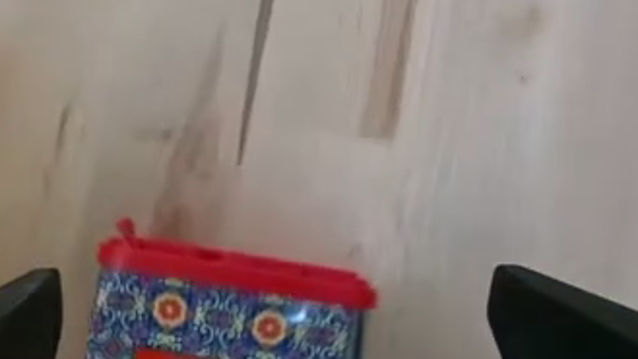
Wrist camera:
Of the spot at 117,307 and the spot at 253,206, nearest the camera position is the spot at 117,307.
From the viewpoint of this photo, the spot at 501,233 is 192 mm away.
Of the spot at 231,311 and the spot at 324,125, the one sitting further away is the spot at 324,125.
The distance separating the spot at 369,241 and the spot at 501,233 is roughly 38 mm.
